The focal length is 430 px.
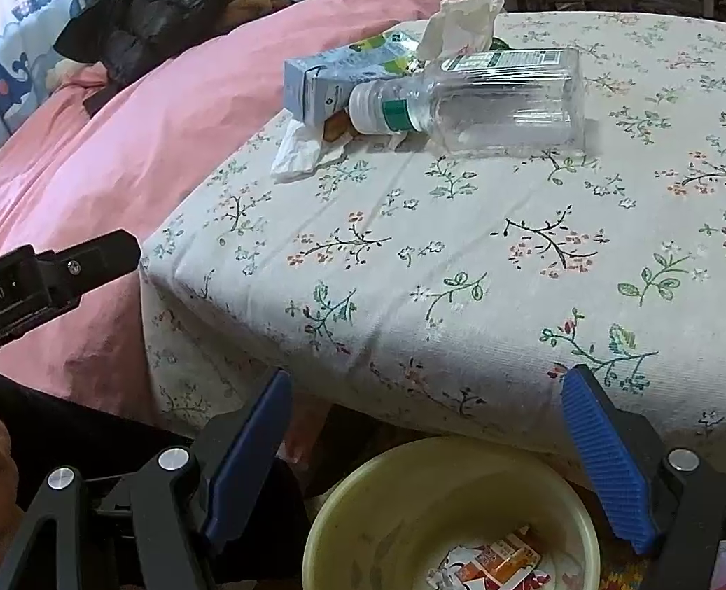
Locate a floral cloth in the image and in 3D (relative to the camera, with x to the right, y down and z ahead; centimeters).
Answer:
(569,260), at (9.2, -1.5, 17.8)

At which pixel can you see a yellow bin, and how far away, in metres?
(359, 560), 0.355 metres

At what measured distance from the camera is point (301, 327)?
22.4 cm

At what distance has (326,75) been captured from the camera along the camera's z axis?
0.280 meters

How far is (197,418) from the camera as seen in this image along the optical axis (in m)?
0.373

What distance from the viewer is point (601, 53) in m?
0.320

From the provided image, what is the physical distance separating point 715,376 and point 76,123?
4.231 ft

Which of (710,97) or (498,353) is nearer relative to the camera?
(498,353)

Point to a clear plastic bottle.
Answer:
(499, 106)

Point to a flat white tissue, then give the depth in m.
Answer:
(299,151), 0.310 m

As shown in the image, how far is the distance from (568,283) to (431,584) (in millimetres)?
438

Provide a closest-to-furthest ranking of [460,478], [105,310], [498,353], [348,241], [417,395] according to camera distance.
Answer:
[498,353], [417,395], [348,241], [105,310], [460,478]

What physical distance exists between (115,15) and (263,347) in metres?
1.271

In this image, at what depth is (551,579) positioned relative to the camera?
0.383 m

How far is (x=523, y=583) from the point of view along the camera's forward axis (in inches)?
15.51

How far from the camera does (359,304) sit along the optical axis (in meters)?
0.205

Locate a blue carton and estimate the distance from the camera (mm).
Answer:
[331, 81], 282 mm

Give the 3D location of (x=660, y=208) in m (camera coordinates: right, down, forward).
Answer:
(0.149, -0.042, 0.177)

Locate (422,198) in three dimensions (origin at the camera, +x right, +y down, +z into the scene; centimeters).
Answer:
(3.5, -5.7, 24.9)

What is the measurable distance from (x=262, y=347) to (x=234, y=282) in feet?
0.150

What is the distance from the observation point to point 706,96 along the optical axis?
0.226m

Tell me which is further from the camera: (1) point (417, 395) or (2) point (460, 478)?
(2) point (460, 478)
